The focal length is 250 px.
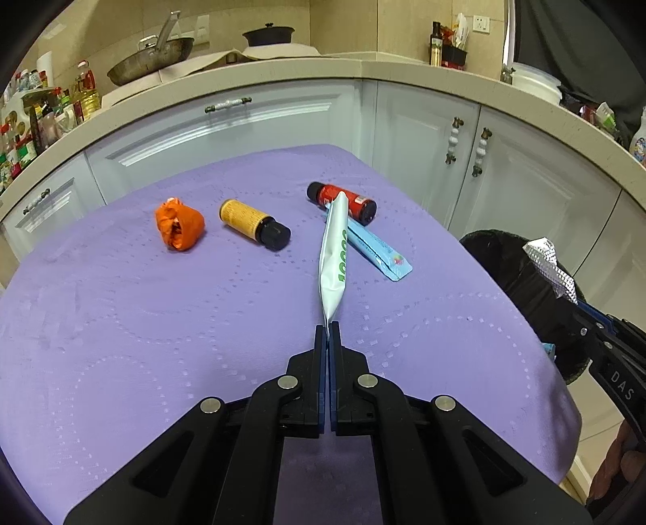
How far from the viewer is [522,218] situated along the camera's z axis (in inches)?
15.64

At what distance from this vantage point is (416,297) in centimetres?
16.3

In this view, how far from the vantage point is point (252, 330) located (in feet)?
0.489

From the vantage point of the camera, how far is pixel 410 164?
62.7cm

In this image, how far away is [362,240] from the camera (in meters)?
0.190

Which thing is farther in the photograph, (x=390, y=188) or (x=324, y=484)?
(x=390, y=188)

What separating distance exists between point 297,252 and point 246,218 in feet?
0.172

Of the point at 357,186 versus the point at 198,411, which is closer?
the point at 198,411

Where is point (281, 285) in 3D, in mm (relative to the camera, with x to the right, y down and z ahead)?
(-32, 9, 173)

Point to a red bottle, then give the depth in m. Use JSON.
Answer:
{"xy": [359, 204], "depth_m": 0.205}

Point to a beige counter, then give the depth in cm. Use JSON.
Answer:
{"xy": [403, 72], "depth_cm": 45.3}

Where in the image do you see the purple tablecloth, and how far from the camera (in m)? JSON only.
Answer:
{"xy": [161, 323], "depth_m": 0.149}

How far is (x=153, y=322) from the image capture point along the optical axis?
14.9 cm

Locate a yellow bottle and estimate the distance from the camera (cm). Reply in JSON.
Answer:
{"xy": [252, 224], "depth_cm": 19.1}

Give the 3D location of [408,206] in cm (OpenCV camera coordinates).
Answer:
(8.7, -7.0, 24.7)

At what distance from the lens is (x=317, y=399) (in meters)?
0.074

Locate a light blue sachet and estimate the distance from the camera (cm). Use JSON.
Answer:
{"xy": [379, 254], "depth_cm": 18.1}

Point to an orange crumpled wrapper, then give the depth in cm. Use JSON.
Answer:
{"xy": [179, 225], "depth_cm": 19.0}

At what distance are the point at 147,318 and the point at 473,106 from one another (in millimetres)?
638

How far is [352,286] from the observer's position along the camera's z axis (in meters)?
0.169

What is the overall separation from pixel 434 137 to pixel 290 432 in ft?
2.141

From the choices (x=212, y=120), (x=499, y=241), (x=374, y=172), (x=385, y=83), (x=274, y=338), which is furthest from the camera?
(x=385, y=83)
